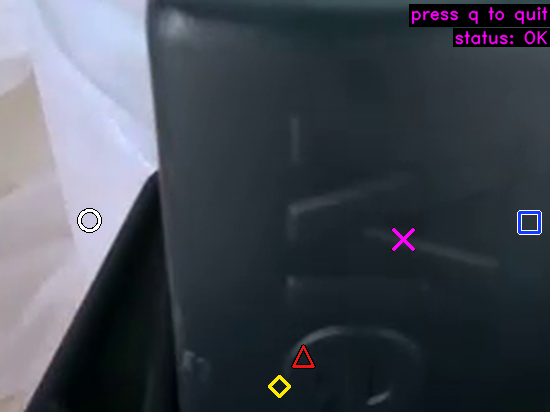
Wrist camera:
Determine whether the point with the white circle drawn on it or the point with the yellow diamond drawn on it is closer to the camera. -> the point with the yellow diamond drawn on it
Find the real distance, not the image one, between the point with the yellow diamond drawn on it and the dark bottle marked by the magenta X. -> approximately 19 mm
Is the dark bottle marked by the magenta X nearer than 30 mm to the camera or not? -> no
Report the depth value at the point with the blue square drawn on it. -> approximately 62 mm
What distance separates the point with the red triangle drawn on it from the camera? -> approximately 69 mm
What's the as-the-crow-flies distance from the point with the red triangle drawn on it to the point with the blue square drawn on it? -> approximately 23 mm
